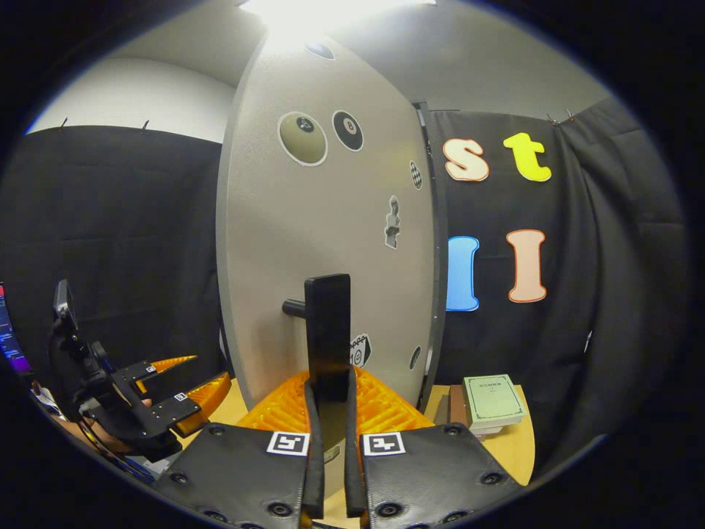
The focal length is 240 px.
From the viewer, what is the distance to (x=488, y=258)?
74.5 cm

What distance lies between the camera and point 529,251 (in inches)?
26.70

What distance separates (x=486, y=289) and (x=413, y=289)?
590mm

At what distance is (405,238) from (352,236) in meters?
0.109

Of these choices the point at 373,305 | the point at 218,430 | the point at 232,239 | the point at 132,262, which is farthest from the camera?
the point at 132,262

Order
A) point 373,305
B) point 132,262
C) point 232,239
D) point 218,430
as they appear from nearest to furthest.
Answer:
point 218,430 → point 232,239 → point 373,305 → point 132,262

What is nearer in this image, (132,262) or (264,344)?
(264,344)

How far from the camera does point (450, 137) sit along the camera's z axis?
0.791 m

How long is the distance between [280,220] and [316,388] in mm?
114

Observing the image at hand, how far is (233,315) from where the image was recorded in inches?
4.35

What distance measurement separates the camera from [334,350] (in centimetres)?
12.0

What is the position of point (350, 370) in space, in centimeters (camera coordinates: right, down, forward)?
(0.0, 7.3, 13.0)

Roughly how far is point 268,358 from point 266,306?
3.8 cm

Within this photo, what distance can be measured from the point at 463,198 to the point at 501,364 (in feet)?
2.377

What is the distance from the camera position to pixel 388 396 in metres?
0.103

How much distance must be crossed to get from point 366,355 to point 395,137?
12.12 inches

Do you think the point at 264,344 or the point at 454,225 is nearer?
the point at 264,344

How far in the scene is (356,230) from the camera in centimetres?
20.1

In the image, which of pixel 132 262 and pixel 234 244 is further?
pixel 132 262

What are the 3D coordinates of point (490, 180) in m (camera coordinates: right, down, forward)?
(0.532, -0.364, 0.737)

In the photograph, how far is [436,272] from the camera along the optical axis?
0.384m

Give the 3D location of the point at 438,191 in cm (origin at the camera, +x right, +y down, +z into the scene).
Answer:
(15.1, -14.3, 37.2)

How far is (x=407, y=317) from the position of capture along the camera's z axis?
0.986 ft
